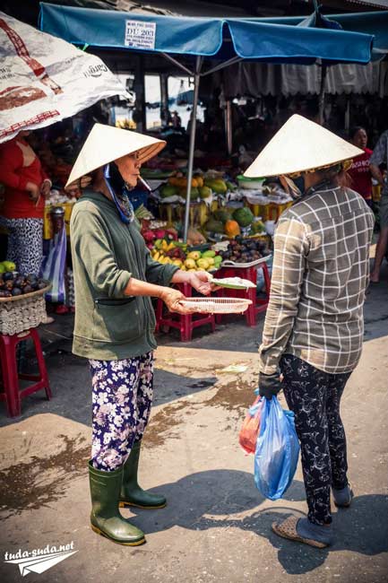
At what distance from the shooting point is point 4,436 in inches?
173

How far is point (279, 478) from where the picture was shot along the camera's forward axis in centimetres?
299

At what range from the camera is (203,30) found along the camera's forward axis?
562 cm

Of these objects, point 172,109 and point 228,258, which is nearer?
point 228,258

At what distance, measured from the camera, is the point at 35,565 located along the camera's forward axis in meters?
3.06

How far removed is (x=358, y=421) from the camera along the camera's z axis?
4.41m

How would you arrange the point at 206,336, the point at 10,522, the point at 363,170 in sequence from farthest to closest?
the point at 363,170, the point at 206,336, the point at 10,522

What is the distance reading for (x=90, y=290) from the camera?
9.80 ft

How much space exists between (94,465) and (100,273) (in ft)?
3.24

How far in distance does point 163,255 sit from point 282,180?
12.4 feet

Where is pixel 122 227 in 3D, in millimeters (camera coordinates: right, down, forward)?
(-357, -319, 3070)

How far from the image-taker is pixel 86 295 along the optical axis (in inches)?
118

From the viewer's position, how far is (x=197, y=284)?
324 cm

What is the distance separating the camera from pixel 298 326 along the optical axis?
286cm

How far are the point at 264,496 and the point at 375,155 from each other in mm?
5716

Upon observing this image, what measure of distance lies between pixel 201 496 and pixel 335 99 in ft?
41.3

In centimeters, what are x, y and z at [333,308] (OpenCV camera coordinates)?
(64, 8, 281)

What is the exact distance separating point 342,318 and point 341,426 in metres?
0.67

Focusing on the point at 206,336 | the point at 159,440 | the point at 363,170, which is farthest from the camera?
the point at 363,170

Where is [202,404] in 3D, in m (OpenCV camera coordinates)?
(0.06, 0.88, 4.80)

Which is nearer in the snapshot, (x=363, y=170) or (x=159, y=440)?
(x=159, y=440)

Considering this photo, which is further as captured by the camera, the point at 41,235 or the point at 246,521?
the point at 41,235

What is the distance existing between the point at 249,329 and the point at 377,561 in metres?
3.69
